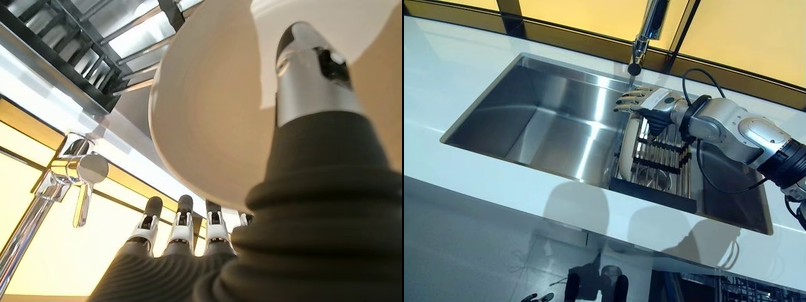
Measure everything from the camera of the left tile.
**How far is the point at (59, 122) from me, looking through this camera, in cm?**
30.3cm.

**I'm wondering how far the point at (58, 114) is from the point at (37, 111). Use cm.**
3.2cm.

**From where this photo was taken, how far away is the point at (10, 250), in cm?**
27.4cm.

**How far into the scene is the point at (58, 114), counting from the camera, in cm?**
28.8cm.

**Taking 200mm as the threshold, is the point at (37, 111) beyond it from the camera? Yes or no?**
Yes.

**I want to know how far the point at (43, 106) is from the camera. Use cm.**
27.7cm.

